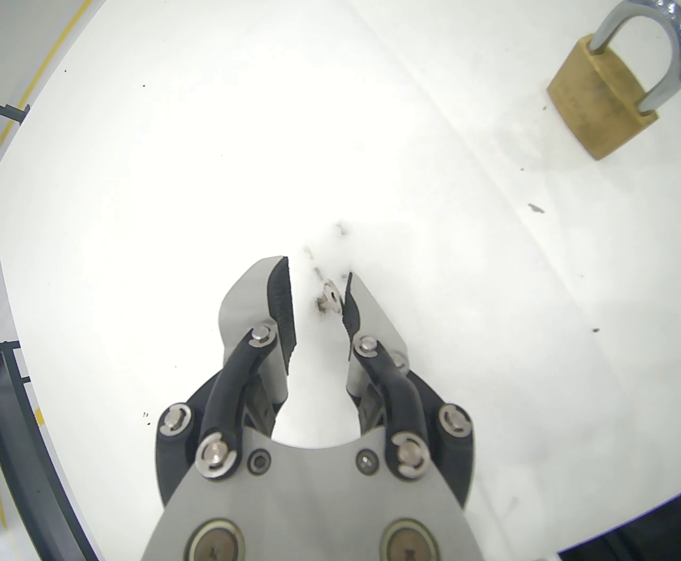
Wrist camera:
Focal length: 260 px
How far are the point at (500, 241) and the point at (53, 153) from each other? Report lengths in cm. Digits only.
42.0
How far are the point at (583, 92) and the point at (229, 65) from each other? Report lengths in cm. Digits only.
21.5
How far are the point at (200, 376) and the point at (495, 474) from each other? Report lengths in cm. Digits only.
19.2
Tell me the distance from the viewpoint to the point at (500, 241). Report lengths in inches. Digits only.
5.0
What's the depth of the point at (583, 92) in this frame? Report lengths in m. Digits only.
0.099
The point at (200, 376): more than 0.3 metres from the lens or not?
No
